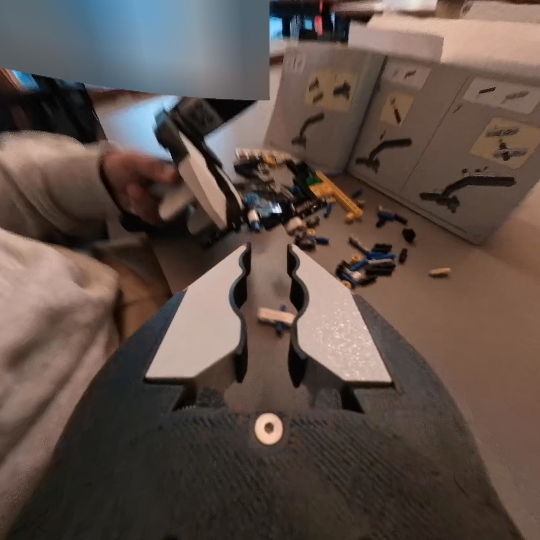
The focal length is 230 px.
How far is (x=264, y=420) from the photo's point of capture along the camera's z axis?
52 mm

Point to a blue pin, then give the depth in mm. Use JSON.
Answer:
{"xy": [279, 329], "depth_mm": 187}

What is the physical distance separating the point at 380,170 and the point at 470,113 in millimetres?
94

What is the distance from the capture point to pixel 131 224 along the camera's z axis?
258mm

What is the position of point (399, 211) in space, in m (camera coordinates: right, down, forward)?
(0.153, -0.069, 0.275)

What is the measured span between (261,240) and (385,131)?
196 millimetres

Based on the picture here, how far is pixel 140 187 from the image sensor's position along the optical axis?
22.8cm

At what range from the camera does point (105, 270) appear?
0.220 meters

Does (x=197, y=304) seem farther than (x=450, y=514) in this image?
Yes

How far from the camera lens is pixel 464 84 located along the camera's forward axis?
0.686 feet

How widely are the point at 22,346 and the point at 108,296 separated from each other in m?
0.063

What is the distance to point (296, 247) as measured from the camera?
126 millimetres

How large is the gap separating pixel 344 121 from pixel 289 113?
0.102 m

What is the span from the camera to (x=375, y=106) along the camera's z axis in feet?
0.906

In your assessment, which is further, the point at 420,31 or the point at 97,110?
the point at 97,110

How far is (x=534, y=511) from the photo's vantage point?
0.394 feet

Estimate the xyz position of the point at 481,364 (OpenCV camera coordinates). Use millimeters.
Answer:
(148, 66, 166)

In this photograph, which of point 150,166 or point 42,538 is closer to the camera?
point 42,538
